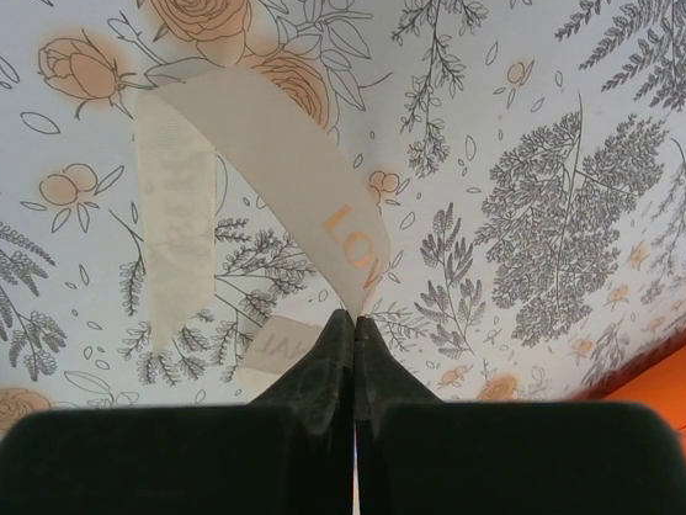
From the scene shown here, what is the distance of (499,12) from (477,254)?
107mm

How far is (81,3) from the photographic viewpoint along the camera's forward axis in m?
0.127

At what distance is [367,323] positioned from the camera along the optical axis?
131 millimetres

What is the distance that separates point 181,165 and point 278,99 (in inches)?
1.52

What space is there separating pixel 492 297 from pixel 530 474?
9.29 inches

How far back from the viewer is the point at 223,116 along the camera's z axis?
14.8 cm

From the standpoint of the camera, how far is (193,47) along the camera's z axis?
141mm

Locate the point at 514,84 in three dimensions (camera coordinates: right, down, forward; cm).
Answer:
(6.6, -6.7, 18.4)

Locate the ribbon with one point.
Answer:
(282, 163)

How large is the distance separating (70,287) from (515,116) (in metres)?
0.181

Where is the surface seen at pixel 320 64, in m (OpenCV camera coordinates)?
(-0.007, -0.062, 0.156)

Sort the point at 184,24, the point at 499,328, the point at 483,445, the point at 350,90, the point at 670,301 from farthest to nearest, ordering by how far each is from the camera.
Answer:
1. the point at 670,301
2. the point at 499,328
3. the point at 350,90
4. the point at 184,24
5. the point at 483,445

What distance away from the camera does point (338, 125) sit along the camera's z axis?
170mm

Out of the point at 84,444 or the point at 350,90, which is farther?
the point at 350,90

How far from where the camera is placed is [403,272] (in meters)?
0.223

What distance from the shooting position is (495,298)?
0.846 ft

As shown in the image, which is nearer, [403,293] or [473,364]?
[403,293]

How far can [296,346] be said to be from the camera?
0.223 meters
